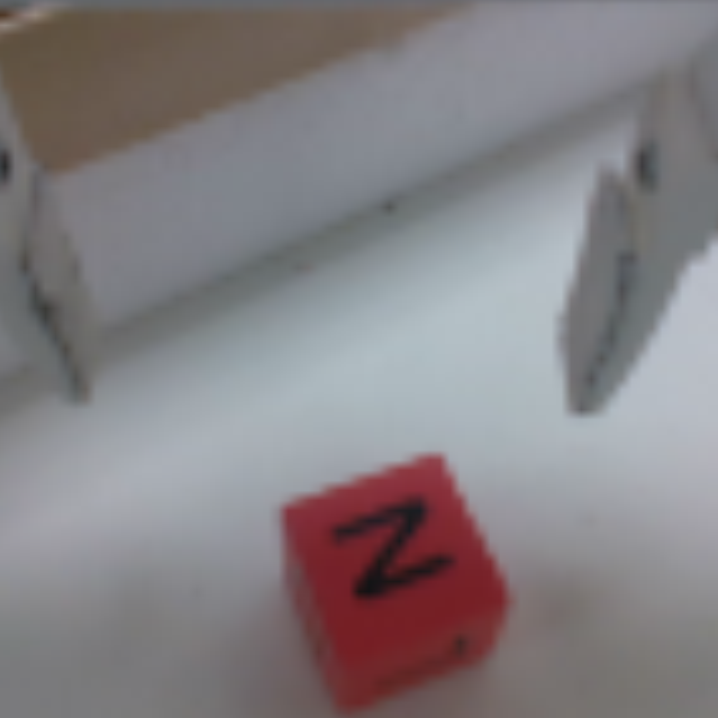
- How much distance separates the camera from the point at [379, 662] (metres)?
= 0.200
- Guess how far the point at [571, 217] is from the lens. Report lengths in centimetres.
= 29.5
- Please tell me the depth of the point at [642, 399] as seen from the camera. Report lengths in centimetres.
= 26.4
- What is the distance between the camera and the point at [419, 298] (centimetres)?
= 28.0
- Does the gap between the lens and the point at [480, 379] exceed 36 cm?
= No.
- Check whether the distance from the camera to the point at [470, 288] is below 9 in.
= No.
